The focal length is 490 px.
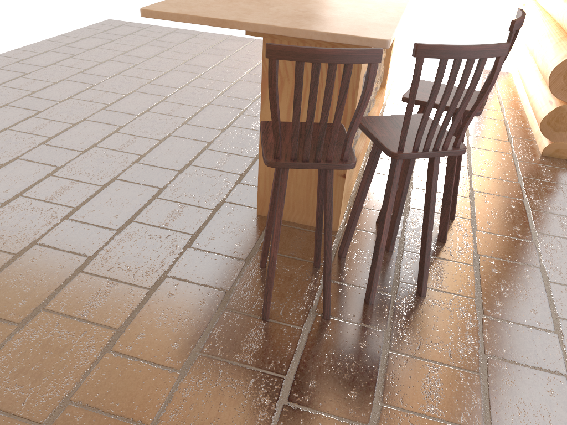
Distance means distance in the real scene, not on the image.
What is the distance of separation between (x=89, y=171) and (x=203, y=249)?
1.27m

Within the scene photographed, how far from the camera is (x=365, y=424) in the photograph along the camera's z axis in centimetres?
195

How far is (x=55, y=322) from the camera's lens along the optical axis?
2303 millimetres

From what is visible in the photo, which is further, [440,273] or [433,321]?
[440,273]

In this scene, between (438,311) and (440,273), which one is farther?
(440,273)

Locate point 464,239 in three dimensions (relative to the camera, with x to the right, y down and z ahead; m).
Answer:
(1.14, 0.17, 3.09)

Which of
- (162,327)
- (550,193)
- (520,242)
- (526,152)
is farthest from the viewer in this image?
(526,152)

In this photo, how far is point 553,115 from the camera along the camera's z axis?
4054 millimetres

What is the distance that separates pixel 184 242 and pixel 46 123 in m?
2.16

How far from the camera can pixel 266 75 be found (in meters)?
2.69

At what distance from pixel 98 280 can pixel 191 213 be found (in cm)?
78

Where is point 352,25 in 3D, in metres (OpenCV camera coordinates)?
(0.32, -0.88, 2.30)

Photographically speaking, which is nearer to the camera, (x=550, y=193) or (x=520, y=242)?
(x=520, y=242)

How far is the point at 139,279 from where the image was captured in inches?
102

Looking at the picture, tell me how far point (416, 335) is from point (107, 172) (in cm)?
240

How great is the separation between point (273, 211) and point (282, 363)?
0.74 meters

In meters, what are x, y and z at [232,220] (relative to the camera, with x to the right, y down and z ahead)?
(-0.32, 0.05, 3.11)

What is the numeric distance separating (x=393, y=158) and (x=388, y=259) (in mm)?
930

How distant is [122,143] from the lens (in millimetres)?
3946

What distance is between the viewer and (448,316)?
2.49 metres

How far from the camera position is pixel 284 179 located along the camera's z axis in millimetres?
2091

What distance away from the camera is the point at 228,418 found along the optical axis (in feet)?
6.35

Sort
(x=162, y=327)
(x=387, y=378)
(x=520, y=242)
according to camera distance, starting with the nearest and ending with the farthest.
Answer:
(x=387, y=378) < (x=162, y=327) < (x=520, y=242)
